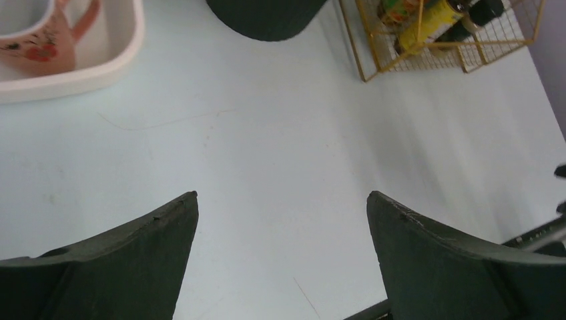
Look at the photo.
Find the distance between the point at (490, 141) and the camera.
Estimated at 55.5 centimetres.
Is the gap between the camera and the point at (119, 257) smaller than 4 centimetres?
No
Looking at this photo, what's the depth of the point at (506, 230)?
Close to 51.9 centimetres.
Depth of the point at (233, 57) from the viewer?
It's about 41.1 centimetres away.
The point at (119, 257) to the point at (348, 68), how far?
Around 46.1 centimetres, point to point.
